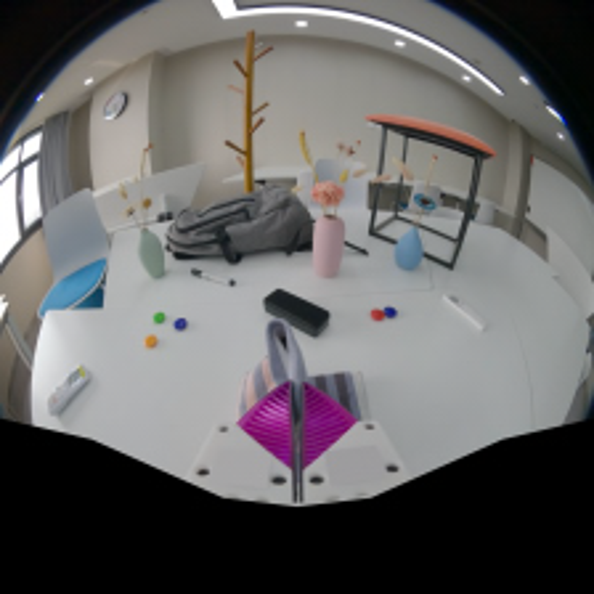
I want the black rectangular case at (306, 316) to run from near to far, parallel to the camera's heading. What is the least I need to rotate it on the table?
55°.
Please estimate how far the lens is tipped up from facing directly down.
52°.
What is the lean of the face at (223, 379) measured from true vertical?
90°.
